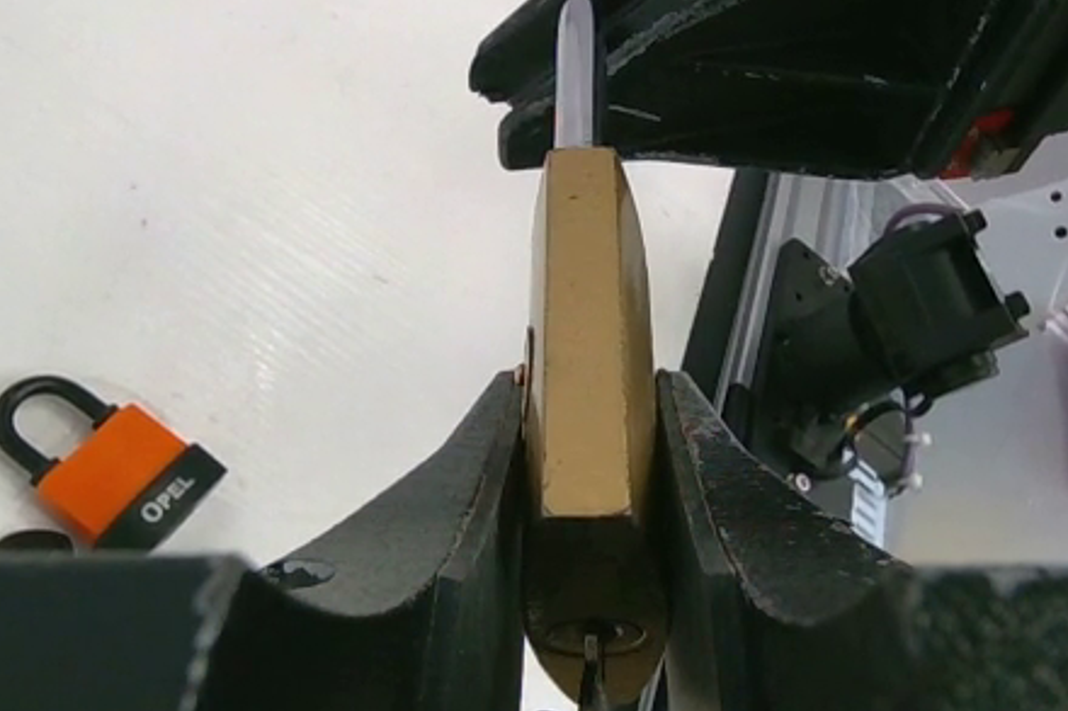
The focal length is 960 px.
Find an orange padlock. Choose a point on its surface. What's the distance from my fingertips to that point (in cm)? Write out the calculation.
Where the fingertips would meet: at (597, 392), depth ≈ 14.9 cm
Orange padlock: at (134, 479), depth ≈ 31.5 cm
Forward = object depth − fingertip depth = 31.5 − 14.9 = 16.6 cm
Right of the fingertips ≈ -15.6 cm
Down from the fingertips ≈ 4.8 cm
Straight-line distance = √(forward² + right² + down²) = √(16.6² + (-15.6)² + 4.8²) = 23.3 cm
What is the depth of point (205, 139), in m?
0.412
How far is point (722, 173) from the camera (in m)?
0.647
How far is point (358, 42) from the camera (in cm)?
49.4
